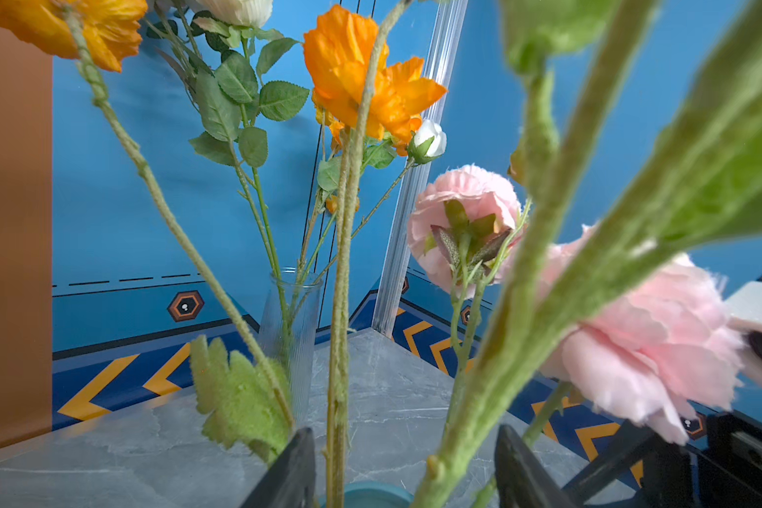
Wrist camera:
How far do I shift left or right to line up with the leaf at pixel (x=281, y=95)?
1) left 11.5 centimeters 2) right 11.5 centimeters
1)

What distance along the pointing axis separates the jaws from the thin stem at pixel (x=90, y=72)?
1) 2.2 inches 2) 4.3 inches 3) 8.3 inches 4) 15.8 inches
2)

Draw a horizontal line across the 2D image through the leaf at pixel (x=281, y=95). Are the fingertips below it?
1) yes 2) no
1)

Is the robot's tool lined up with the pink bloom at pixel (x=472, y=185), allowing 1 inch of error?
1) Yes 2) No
2)

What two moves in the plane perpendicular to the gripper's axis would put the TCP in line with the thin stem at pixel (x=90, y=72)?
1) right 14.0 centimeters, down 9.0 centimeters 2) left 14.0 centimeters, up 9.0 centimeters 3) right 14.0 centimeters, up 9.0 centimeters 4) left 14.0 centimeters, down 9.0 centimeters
2)

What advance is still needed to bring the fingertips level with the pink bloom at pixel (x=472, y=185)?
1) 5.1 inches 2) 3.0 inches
1)

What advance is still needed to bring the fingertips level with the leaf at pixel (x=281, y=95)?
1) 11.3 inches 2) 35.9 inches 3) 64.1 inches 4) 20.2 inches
1)

